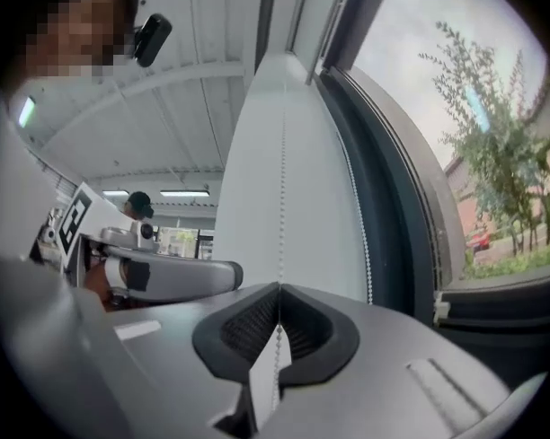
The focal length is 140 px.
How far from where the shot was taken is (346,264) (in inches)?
7.11

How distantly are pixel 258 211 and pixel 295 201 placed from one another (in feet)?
0.191

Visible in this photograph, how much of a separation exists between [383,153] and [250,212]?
25.9 cm

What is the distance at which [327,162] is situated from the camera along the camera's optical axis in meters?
0.240

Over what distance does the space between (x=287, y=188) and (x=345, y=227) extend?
112 mm

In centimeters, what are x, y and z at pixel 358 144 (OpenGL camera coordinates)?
(17.2, 15.8, -23.3)

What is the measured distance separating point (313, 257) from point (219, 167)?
2.741 metres

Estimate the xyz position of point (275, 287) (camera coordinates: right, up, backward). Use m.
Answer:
(0.000, -0.052, -0.097)

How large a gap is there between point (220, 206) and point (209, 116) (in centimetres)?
199.1

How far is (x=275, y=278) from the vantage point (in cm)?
16.6

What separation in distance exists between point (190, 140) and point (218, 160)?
1.955ft

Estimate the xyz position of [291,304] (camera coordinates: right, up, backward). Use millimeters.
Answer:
(11, -61, -86)

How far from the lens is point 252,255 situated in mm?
172

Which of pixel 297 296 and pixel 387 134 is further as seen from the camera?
pixel 387 134

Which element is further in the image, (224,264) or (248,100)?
(248,100)

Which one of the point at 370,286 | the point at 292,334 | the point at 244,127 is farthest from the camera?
the point at 244,127

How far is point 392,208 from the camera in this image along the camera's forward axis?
0.183 metres

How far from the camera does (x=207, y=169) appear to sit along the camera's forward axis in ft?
8.117

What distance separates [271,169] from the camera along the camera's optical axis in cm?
21.7

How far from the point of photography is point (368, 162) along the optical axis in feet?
0.712

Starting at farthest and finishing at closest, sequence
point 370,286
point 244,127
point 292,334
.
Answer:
point 244,127, point 370,286, point 292,334

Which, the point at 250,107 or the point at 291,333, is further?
the point at 250,107

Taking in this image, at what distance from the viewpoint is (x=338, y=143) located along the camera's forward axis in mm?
263
